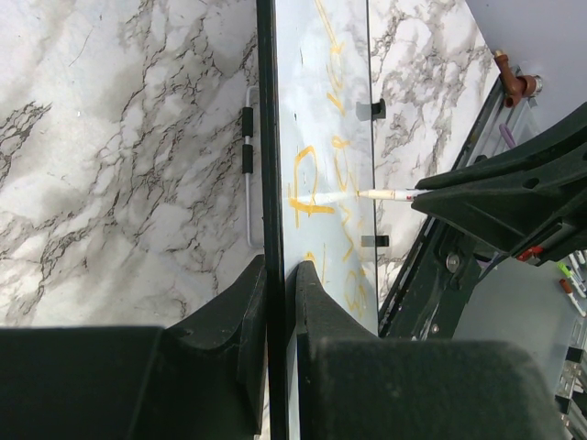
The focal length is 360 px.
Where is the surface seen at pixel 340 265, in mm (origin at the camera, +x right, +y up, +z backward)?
(28, -25, -223)

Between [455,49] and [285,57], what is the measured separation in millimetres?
516

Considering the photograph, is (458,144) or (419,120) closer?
(419,120)

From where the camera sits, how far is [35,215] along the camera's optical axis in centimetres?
24.5

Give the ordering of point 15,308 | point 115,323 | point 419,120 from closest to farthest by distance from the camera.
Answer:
1. point 15,308
2. point 115,323
3. point 419,120

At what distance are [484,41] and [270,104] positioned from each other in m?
0.624

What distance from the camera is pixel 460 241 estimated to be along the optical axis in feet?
1.720

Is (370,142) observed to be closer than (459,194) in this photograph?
No

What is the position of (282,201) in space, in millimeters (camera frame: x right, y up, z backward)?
(-5, 8, -127)

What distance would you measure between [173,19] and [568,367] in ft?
3.059

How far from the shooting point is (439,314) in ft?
1.639

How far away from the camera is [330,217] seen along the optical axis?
20.2 centimetres

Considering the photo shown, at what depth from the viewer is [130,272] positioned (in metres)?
0.280

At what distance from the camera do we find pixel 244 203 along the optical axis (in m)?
0.336

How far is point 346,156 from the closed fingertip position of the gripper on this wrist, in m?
0.130

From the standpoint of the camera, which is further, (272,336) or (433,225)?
(433,225)

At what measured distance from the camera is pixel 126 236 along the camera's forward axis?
0.912 feet

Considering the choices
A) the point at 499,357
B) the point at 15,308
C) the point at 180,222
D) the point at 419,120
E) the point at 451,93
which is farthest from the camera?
the point at 451,93

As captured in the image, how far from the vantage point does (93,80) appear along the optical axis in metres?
0.266

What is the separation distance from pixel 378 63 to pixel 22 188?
39.4 cm

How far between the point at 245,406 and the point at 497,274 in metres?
0.618

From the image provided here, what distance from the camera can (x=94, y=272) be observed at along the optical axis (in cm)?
26.6

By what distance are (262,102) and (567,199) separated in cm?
20.5

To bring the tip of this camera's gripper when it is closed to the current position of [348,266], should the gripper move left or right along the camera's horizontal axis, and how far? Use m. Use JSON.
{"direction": "right", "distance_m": 0.042}

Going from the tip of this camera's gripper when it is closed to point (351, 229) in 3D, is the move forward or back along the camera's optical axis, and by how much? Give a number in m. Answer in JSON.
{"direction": "forward", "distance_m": 0.116}

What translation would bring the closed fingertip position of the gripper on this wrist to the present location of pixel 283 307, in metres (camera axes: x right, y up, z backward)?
(0.002, -0.009, 0.030)

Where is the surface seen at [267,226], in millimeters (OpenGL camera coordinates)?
(-10, -1, -124)
